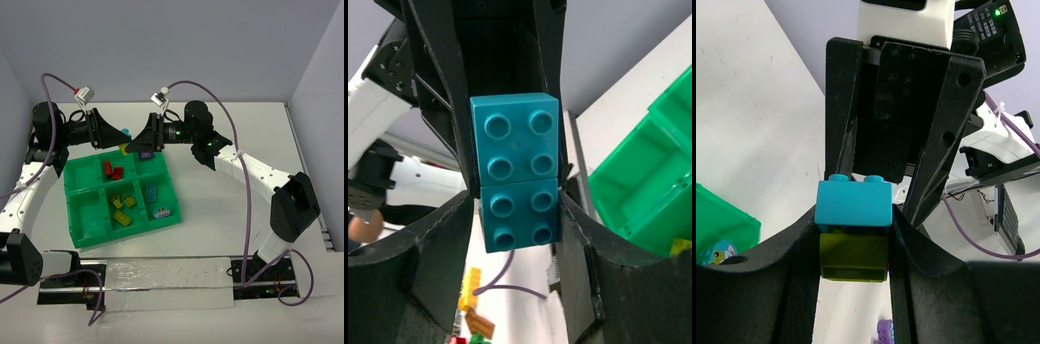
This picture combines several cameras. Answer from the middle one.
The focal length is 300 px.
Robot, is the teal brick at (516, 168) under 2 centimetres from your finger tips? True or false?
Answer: false
